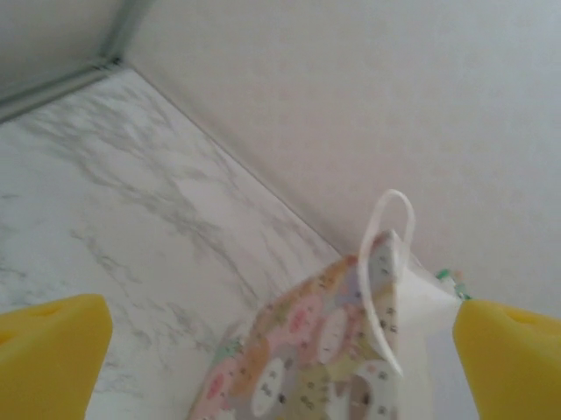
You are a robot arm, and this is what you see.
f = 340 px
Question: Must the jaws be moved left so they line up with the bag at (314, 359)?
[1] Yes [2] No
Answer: 2

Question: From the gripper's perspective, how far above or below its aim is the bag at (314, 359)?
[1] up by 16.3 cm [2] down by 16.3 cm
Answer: 2

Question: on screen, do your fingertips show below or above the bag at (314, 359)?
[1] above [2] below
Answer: 1

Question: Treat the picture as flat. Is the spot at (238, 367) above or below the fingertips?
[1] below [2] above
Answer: 1

